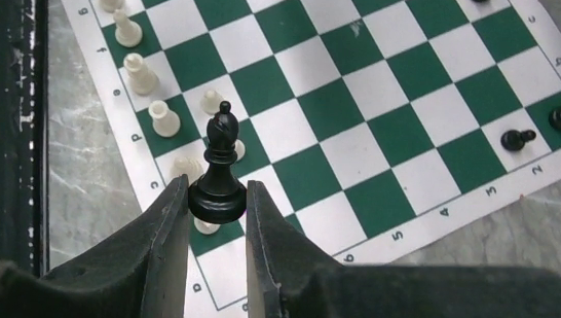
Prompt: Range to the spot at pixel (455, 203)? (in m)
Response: About 0.322 metres.

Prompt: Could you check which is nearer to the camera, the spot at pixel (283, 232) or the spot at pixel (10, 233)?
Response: The spot at pixel (283, 232) sits closer.

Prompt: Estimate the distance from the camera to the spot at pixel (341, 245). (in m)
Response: About 0.309 metres from the camera.

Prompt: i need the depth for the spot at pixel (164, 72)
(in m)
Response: The camera is 0.321 metres from the spot at pixel (164, 72).

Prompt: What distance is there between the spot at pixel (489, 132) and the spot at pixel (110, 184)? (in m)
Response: Approximately 0.272 metres.

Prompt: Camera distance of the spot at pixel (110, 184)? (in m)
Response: Roughly 0.304 metres.

